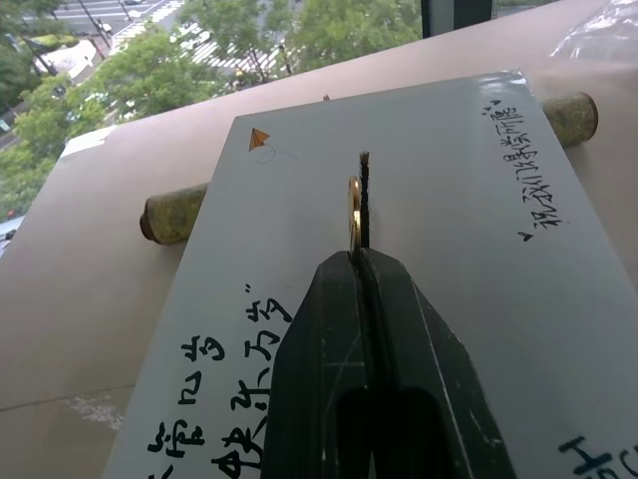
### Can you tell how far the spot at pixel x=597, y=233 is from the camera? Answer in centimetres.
10.8 centimetres or so.

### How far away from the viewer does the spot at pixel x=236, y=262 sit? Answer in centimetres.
12.6 centimetres, roughly.

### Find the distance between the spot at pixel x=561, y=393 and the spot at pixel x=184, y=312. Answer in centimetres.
They're about 9.9 centimetres apart.

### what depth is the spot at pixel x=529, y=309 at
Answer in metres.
Estimated at 0.098 metres.

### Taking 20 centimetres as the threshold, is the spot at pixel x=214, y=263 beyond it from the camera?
No

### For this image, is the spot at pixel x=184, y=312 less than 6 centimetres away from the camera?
No

